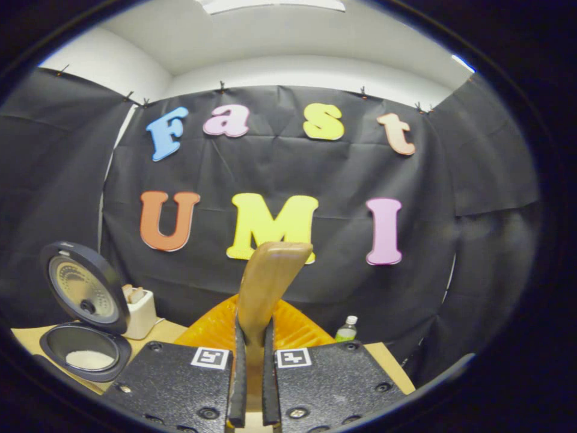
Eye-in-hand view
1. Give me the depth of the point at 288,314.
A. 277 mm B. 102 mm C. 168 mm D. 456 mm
B
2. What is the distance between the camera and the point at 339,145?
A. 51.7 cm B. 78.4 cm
B
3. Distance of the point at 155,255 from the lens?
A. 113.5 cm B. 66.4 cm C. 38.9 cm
B
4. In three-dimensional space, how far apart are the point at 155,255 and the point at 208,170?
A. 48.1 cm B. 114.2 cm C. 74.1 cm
A
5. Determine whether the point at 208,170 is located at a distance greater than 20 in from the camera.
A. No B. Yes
B
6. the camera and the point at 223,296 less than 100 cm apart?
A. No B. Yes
B
